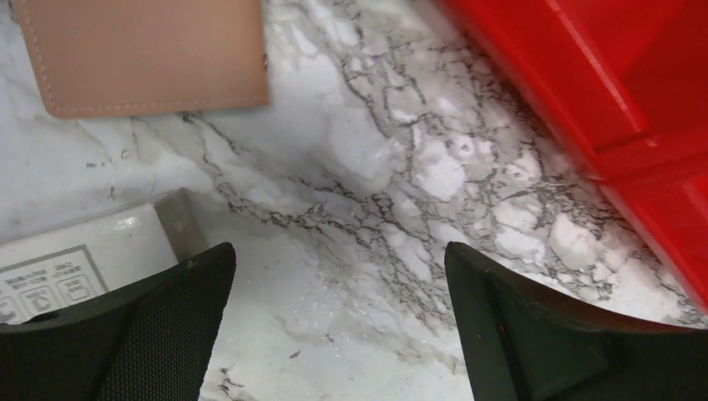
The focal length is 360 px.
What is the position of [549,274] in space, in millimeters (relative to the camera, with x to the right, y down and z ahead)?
(109, 39, 204)

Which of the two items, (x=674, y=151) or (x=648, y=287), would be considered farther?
(x=648, y=287)

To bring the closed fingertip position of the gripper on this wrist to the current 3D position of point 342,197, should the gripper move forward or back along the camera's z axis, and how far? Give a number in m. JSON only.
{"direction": "forward", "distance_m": 0.021}

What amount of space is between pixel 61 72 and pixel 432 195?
154 mm

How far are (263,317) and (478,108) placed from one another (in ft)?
0.48

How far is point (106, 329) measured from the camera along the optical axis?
7.1cm

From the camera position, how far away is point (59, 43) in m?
0.12

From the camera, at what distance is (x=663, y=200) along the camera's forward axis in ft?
0.50

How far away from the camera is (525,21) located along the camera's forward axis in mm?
125

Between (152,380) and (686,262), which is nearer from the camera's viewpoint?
(152,380)

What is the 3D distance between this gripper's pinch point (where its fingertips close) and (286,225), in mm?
33

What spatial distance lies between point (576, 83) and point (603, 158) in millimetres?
37

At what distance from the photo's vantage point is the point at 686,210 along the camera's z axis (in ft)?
0.50

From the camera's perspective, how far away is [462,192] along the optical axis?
18.1cm

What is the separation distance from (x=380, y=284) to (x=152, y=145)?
0.12 metres

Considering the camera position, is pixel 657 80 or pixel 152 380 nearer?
pixel 152 380

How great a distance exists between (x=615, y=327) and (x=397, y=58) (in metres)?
0.13

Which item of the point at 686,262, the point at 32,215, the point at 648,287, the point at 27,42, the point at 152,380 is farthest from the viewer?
the point at 648,287

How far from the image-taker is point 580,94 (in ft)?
0.45

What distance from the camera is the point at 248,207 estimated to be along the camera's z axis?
0.16 meters

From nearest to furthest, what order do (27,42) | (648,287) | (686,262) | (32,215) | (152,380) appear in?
(152,380)
(27,42)
(32,215)
(686,262)
(648,287)

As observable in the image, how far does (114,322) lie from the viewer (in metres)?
0.07

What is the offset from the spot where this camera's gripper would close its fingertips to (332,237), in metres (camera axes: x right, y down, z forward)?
(-0.005, -0.003, 0.025)

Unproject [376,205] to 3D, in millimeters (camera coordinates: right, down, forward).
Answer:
(9, 0, 174)

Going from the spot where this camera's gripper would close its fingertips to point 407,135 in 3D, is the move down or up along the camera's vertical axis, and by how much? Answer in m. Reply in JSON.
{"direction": "up", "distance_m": 0.051}

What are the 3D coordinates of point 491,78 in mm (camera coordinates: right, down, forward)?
(63, -60, 169)

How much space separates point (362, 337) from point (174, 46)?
0.514 feet
